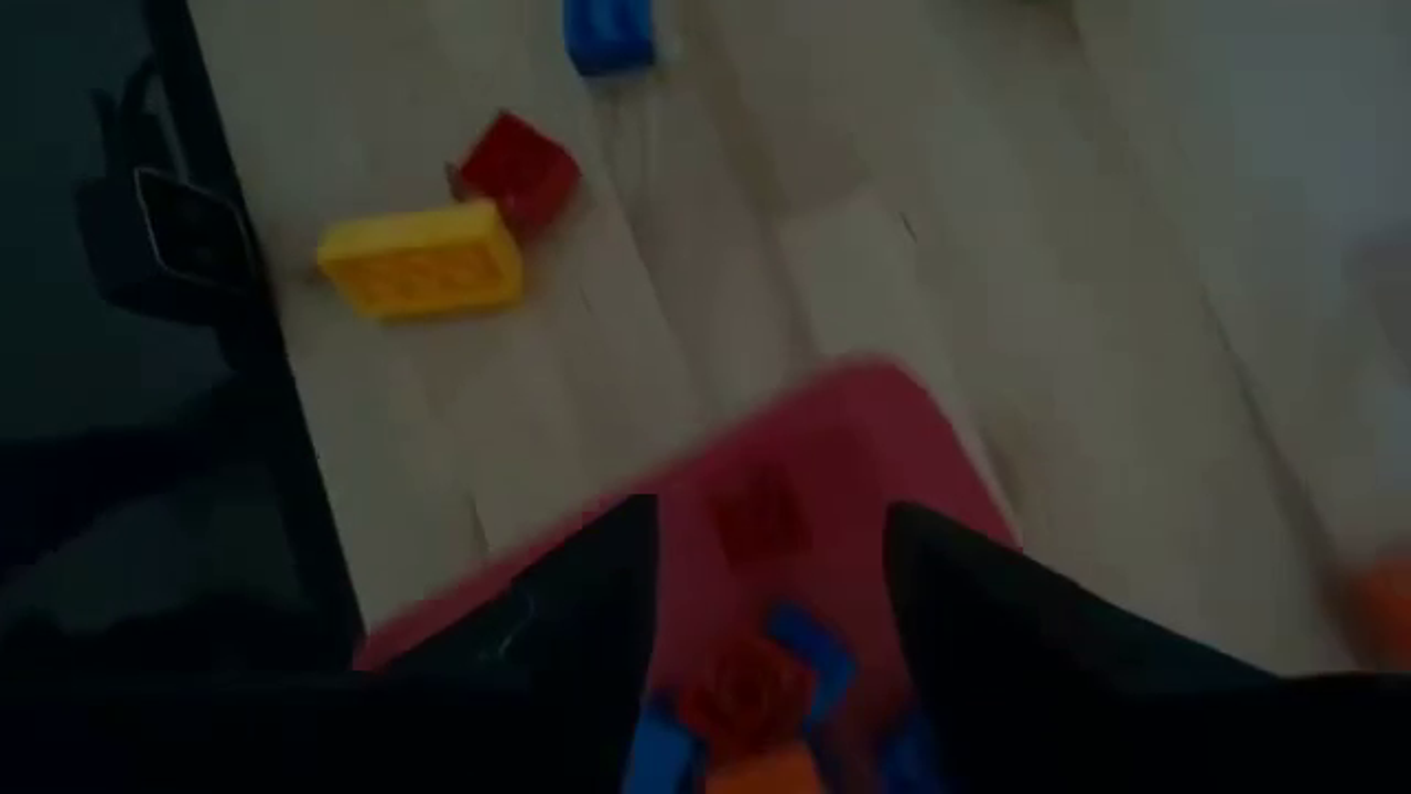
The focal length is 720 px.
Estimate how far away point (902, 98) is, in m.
0.272
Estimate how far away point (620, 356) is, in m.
0.273
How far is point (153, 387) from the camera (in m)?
0.288
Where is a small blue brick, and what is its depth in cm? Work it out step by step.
Position in the image: (790, 627)
Opposite edges: (795, 607), (834, 705)
Apparent size = sqrt((834 - 795)^2 + (705 - 607)^2) = 105 px
True size ≈ 3.3 cm
Depth = focal length * true size / apparent size = 720 * 3.3 / 105 = 22.6 cm
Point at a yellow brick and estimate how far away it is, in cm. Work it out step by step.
Position in the image: (419, 263)
Opposite edges: (332, 278), (517, 249)
Apparent size = sqrt((517 - 332)^2 + (278 - 249)^2) = 187 px
True size ≈ 6.7 cm
Depth = focal length * true size / apparent size = 720 * 6.7 / 187 = 25.8 cm
